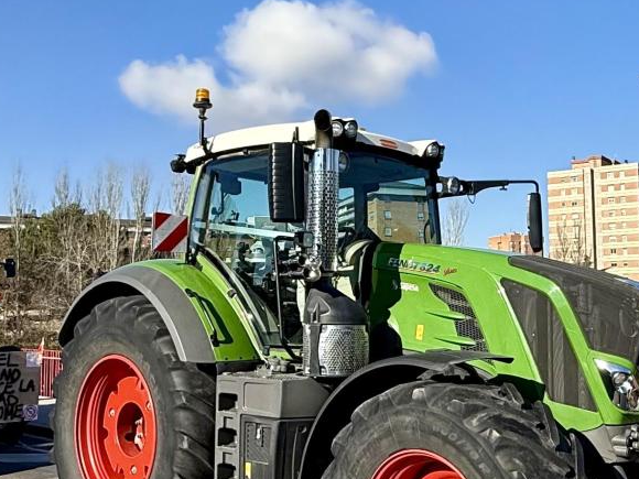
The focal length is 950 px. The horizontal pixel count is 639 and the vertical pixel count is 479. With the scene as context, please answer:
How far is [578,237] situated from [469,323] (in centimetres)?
2559

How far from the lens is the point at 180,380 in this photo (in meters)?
5.49

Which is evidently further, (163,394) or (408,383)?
(163,394)

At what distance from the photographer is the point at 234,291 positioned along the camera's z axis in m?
5.85

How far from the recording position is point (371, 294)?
17.2ft

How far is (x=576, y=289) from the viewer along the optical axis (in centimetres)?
456

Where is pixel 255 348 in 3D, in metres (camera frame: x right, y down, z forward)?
(-0.37, 0.63, 5.62)

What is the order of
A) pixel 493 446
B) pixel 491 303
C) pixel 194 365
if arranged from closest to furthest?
pixel 493 446, pixel 491 303, pixel 194 365

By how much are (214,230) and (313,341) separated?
154 cm

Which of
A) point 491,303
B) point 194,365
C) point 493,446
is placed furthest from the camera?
point 194,365

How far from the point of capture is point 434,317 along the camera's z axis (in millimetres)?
4966

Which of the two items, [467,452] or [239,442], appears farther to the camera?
[239,442]

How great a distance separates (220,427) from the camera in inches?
206

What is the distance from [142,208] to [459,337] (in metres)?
27.1

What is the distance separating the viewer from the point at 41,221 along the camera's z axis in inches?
1325

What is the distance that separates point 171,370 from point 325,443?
1.11 metres

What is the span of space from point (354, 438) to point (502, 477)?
0.85 metres

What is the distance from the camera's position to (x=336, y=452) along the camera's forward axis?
15.0 feet

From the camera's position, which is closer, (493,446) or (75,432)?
(493,446)

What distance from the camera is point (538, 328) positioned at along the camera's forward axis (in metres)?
4.57

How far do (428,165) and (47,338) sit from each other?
2494 centimetres

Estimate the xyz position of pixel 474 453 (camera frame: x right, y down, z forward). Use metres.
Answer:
(0.64, 0.88, 3.98)

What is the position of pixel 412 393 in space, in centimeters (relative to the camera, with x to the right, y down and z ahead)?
(42, 69, 433)
